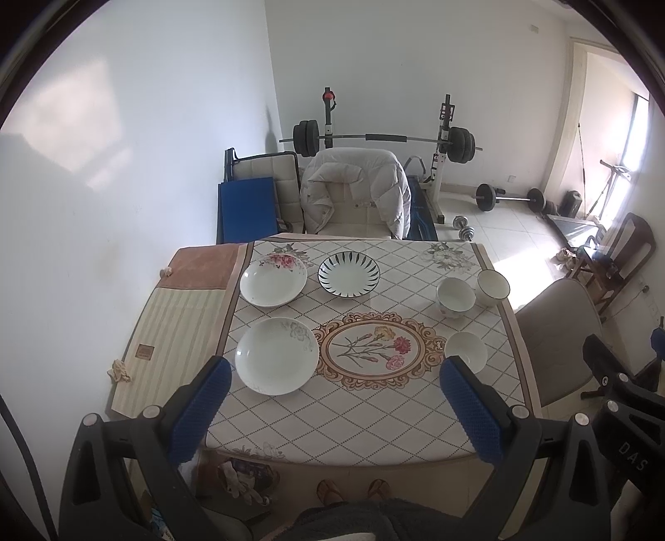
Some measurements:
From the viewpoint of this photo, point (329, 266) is 30.8 in away.
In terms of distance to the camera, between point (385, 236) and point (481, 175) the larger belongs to point (481, 175).
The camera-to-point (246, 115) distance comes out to 53.7 in.
